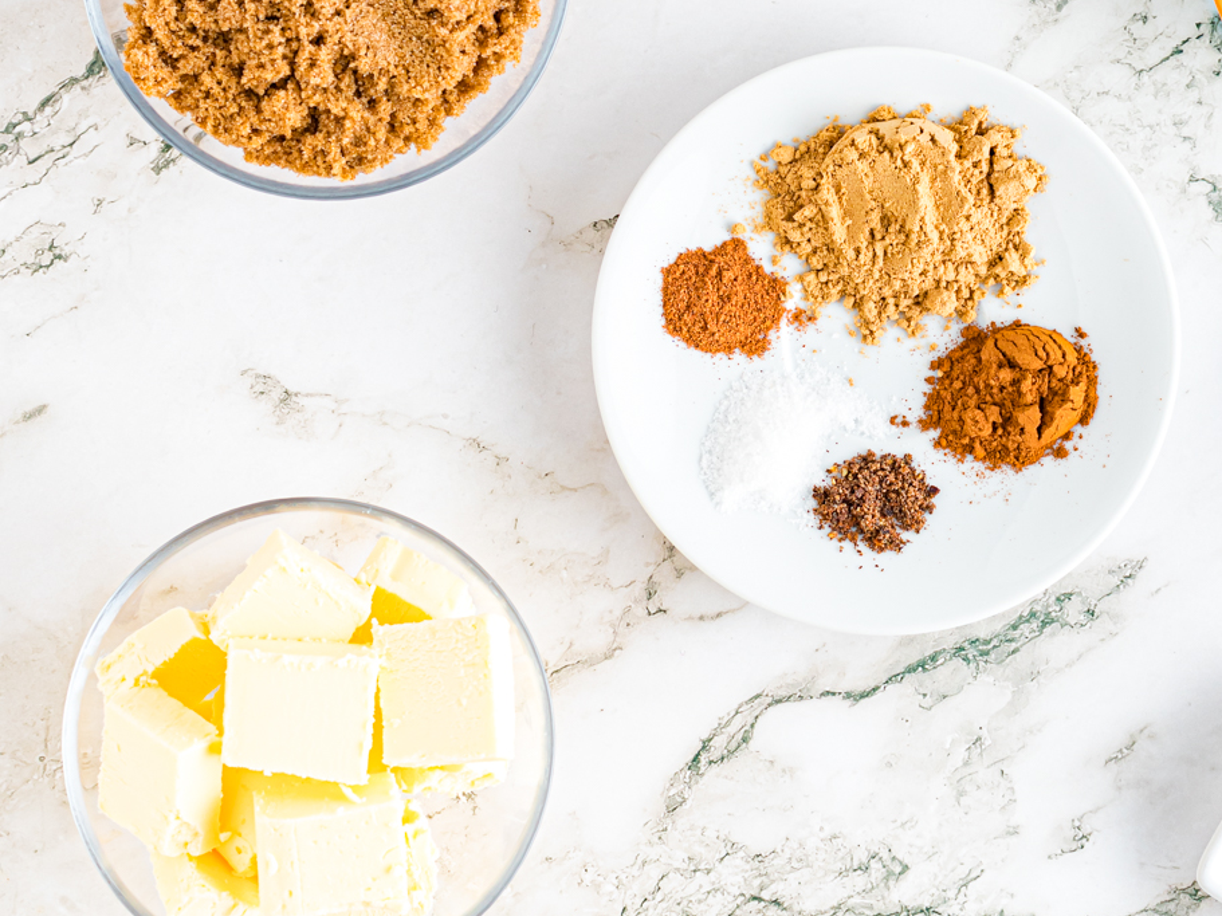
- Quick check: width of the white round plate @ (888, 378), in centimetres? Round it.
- 15 centimetres
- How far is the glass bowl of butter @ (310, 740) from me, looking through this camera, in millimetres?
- 402 millimetres
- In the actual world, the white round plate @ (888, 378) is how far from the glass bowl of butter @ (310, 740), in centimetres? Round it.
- 16 centimetres
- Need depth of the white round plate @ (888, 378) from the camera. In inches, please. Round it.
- 17 inches
